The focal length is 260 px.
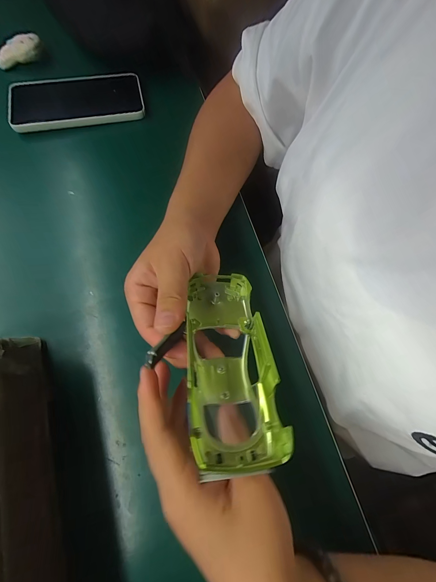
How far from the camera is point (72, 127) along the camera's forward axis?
33.6cm

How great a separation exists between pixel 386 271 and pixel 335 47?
165mm

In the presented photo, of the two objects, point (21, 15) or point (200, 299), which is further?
point (21, 15)

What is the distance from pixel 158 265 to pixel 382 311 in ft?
0.497

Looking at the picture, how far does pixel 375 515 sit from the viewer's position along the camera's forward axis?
0.472 meters

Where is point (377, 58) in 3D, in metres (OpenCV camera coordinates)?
(0.101, -0.147, 0.164)

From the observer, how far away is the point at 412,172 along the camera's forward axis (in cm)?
14.6

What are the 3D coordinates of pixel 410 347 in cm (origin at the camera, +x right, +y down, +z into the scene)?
(11.2, 3.3, 15.3)

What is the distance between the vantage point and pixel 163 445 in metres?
0.149

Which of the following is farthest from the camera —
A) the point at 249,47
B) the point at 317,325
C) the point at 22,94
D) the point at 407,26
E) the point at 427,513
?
the point at 427,513

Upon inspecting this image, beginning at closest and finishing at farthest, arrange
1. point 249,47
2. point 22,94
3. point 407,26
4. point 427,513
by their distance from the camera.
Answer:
point 407,26, point 249,47, point 22,94, point 427,513

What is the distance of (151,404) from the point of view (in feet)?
0.526

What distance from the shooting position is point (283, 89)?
0.229 metres

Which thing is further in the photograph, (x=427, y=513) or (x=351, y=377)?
(x=427, y=513)

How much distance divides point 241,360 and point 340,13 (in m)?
0.250

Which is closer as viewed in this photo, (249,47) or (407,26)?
(407,26)

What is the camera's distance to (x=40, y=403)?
0.738 ft

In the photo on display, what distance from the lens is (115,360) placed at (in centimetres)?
25.2

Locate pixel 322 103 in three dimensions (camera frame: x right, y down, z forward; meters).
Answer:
(0.081, -0.146, 0.203)

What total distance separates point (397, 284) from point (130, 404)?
0.769 ft

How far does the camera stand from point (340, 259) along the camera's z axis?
18.4 centimetres

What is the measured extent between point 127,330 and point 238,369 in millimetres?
130

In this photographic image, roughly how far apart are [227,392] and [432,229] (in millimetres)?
154
